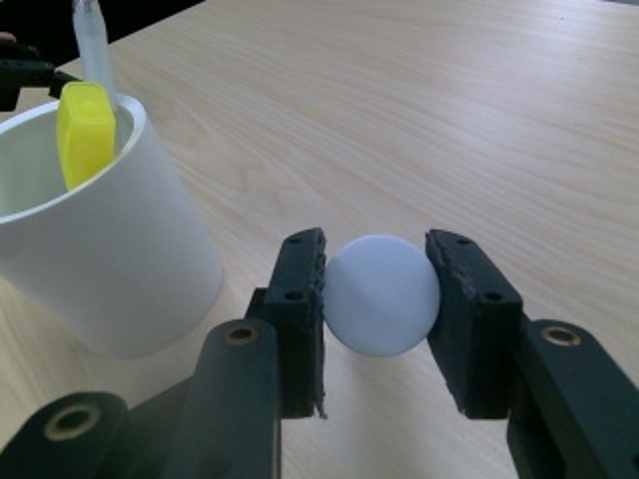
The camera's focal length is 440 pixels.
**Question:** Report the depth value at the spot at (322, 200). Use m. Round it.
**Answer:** 0.27 meters

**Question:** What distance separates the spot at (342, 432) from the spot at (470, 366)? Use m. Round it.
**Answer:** 0.11 meters

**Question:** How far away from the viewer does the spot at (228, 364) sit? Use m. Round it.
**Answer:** 0.06 meters

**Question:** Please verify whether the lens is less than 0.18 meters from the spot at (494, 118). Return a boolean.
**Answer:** false

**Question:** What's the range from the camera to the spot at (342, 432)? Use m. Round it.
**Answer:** 0.17 meters

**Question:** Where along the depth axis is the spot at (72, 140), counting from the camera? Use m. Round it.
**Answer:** 0.15 meters

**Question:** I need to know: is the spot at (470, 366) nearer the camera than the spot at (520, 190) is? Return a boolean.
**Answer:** true

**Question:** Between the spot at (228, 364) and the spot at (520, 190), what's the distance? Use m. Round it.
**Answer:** 0.22 meters

